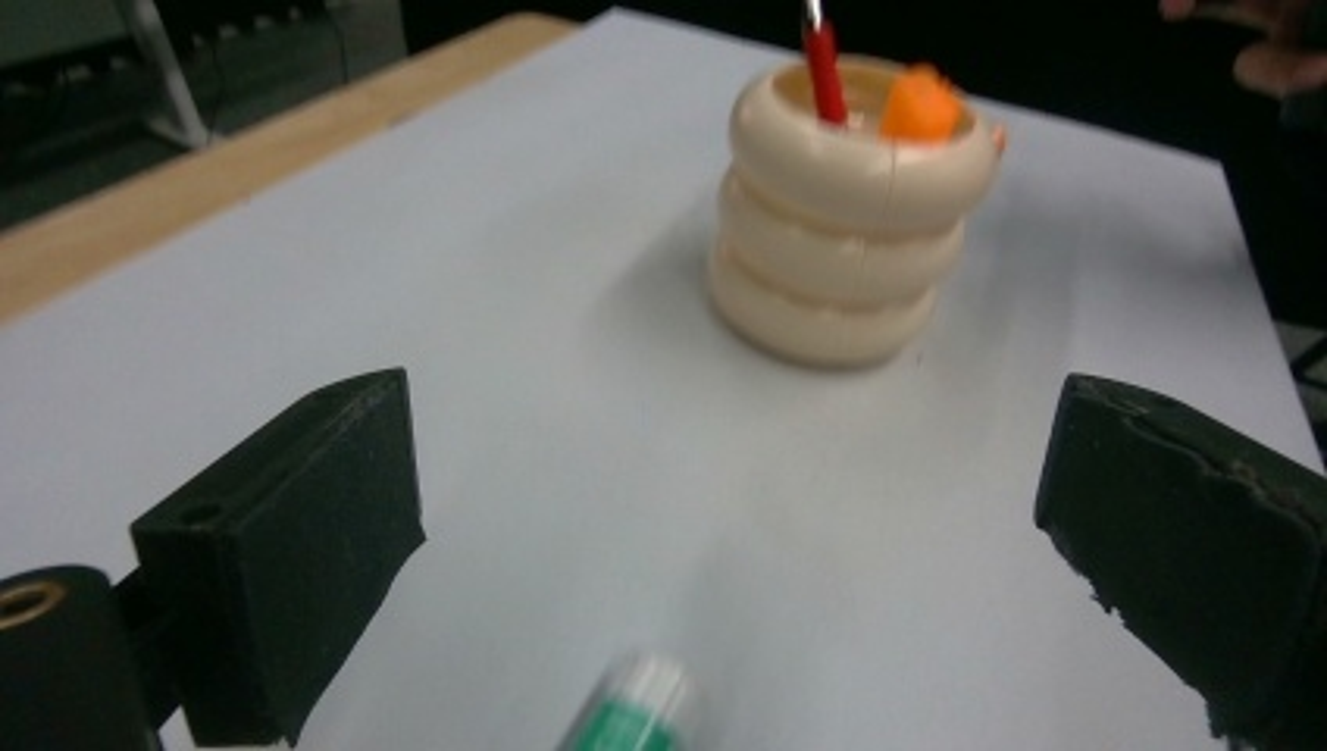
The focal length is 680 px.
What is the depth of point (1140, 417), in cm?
7.4
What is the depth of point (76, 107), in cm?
164.7
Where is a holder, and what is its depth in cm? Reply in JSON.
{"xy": [843, 236], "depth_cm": 25.0}
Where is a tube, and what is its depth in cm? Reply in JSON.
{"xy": [633, 708], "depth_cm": 16.3}
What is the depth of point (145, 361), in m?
0.26
